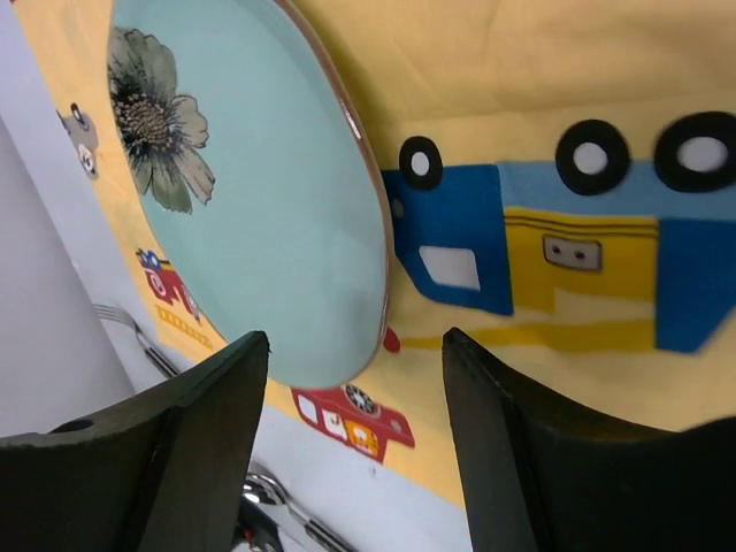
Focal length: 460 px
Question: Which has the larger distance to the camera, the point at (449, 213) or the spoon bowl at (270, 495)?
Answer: spoon bowl at (270, 495)

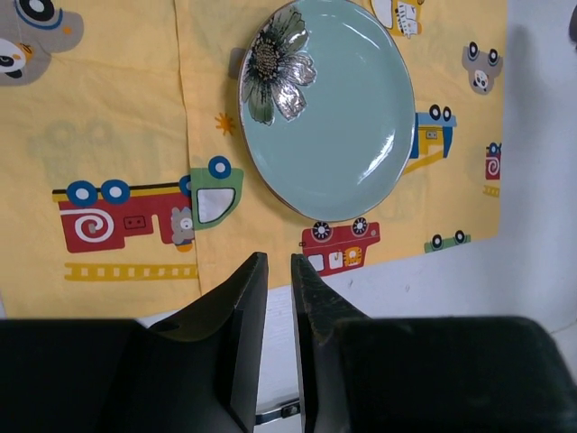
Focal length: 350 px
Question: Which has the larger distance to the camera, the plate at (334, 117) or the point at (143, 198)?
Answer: plate at (334, 117)

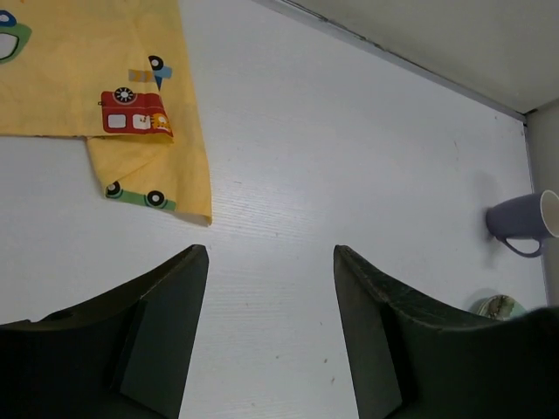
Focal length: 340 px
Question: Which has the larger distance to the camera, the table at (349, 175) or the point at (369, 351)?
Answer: table at (349, 175)

